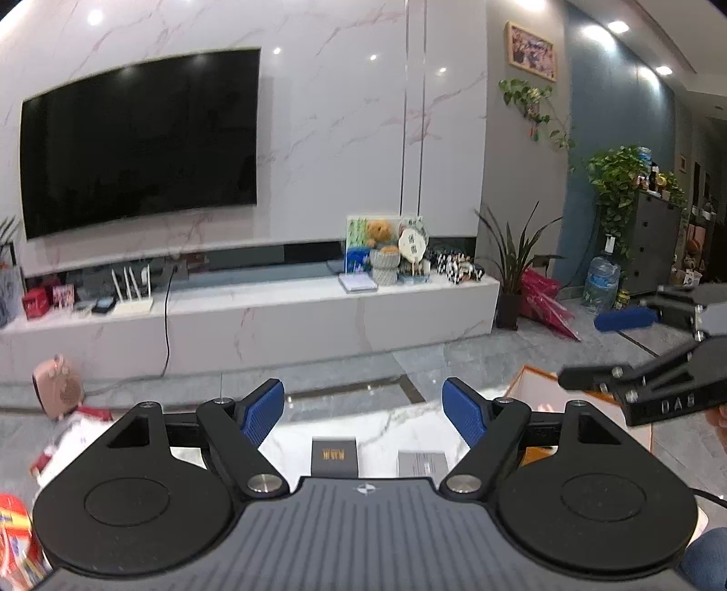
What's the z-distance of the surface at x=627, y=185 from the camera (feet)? 5.8ft
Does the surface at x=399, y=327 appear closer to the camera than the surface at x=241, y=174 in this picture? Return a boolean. False
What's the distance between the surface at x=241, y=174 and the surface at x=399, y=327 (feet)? 3.2ft
